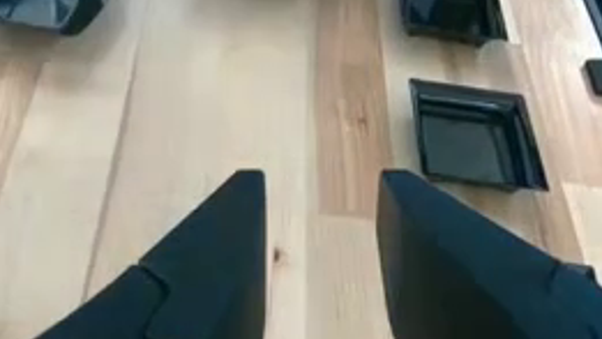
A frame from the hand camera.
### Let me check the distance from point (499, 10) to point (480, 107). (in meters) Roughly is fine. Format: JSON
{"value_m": 0.08}

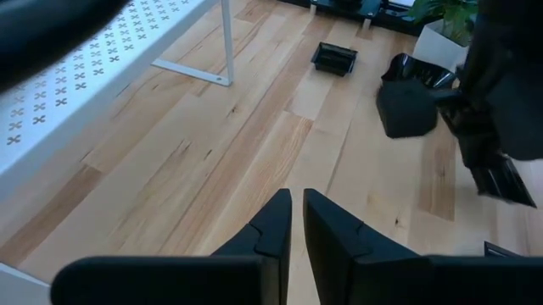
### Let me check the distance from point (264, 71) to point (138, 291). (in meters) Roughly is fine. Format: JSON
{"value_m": 0.41}

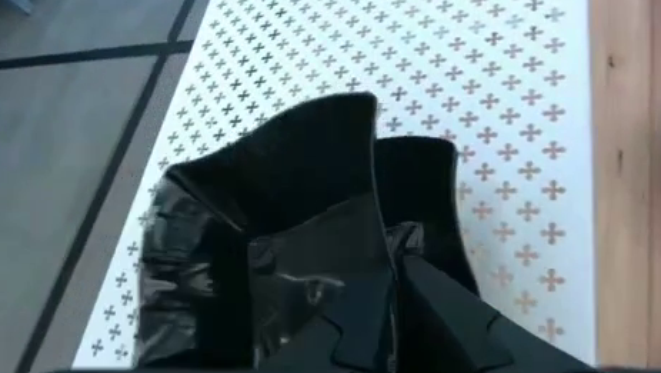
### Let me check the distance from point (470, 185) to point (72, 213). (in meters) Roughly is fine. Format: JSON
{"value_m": 2.09}

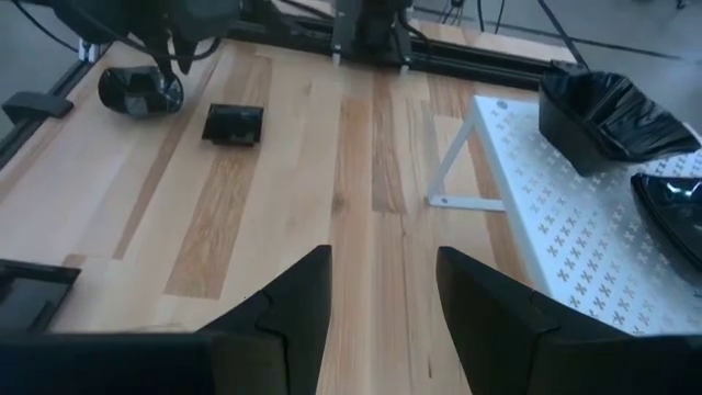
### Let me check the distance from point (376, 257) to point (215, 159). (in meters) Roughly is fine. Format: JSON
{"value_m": 0.21}

